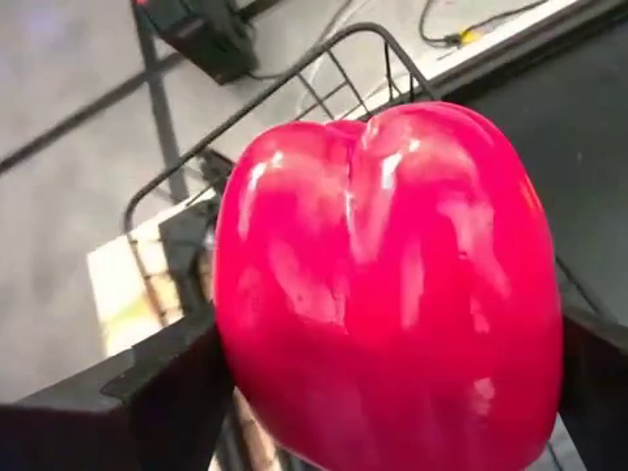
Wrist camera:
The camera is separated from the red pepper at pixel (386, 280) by 72 mm.
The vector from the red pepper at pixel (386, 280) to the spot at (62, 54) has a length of 2305 mm.
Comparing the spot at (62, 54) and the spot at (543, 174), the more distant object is the spot at (62, 54).
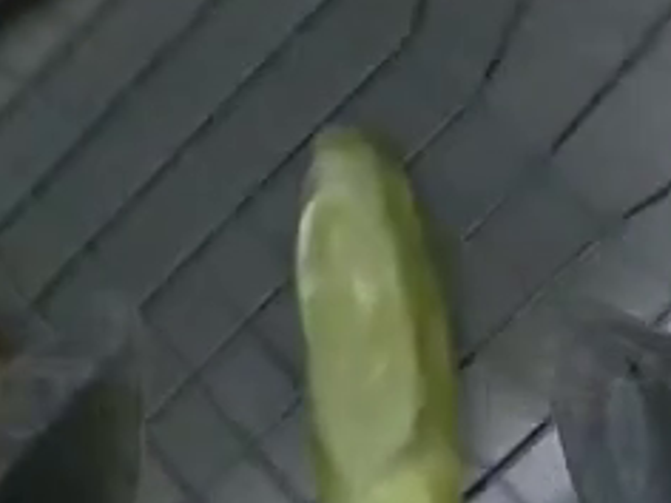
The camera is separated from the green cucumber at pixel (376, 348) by 255 mm.
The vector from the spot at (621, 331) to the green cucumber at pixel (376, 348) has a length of 160 mm.
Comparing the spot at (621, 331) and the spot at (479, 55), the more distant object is the spot at (479, 55).
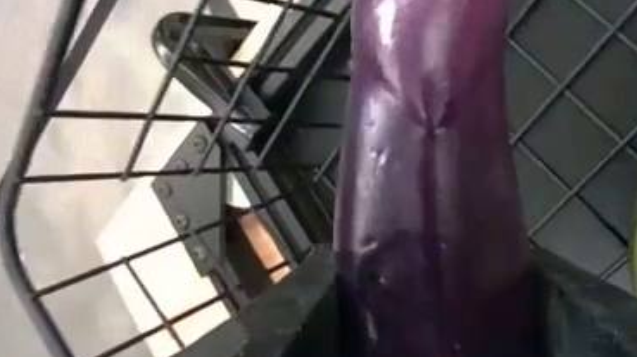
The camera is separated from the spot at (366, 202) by 84 mm.
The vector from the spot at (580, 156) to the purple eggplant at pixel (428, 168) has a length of 131 mm.
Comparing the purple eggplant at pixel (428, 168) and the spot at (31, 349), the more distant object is the spot at (31, 349).
